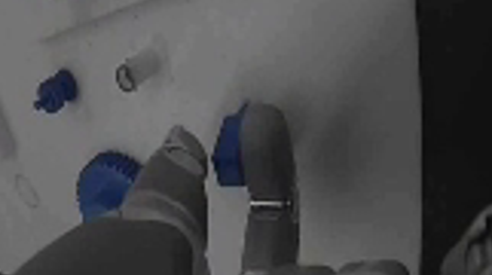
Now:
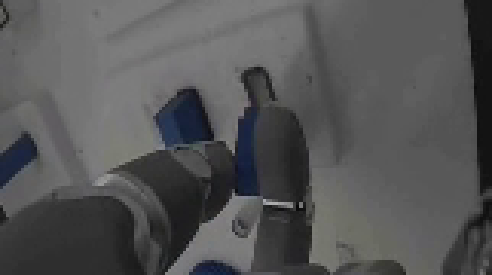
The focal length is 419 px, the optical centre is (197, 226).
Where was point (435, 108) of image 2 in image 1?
out of view
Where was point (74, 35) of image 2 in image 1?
out of view
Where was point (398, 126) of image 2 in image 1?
out of view
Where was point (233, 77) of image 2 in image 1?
out of view
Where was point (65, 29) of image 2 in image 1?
out of view
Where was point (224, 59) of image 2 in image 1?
out of view
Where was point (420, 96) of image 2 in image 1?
out of view
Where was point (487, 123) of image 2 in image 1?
out of view
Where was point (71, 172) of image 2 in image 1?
out of view
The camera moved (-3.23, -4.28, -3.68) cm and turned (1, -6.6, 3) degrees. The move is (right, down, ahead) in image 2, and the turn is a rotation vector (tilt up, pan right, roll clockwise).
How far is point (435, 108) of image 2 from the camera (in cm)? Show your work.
In image 1: out of view, so can't triangulate
Depth ~ 12.8 cm
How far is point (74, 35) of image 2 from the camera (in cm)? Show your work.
In image 1: out of view, so can't triangulate
Depth ~ 21.6 cm
